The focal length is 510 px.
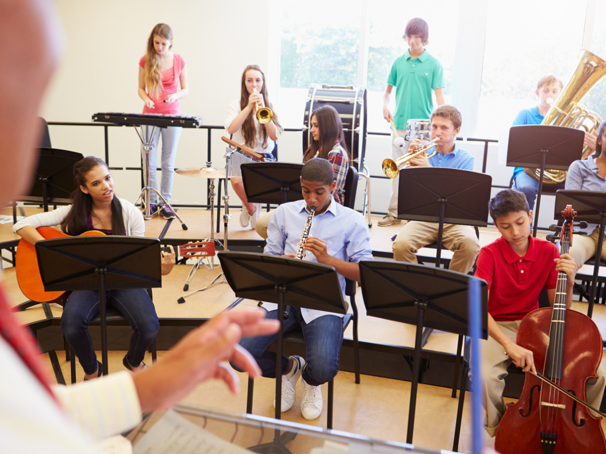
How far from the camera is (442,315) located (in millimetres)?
2194

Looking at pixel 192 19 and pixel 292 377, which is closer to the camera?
pixel 292 377

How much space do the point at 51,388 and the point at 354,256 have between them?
8.41 feet

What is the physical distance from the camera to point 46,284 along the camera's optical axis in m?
2.49

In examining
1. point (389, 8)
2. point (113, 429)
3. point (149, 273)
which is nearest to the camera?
point (113, 429)

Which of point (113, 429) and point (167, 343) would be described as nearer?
point (113, 429)

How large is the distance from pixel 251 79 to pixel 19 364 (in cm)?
444

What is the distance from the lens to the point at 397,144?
204 inches

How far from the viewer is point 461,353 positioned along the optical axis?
120 inches

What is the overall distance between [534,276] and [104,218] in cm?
258

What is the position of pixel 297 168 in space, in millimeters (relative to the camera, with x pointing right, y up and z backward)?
(-36, 414, -3592)

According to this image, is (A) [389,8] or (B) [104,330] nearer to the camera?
(B) [104,330]

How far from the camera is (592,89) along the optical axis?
6.16 m

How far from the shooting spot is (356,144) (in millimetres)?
4913

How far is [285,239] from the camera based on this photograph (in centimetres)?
311

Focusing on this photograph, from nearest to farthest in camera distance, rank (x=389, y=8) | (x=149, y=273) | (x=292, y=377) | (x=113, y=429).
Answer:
(x=113, y=429), (x=149, y=273), (x=292, y=377), (x=389, y=8)

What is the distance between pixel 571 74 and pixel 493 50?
2147 millimetres

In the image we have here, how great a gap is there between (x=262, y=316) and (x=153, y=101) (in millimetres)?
4695

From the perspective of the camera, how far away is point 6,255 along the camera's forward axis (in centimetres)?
577

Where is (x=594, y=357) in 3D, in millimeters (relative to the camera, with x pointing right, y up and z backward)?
(1326, -596, -2262)

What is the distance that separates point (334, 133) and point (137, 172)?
14.1ft

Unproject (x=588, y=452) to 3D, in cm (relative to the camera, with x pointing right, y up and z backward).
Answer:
(123, -97, -214)

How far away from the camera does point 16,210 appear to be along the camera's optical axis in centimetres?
524
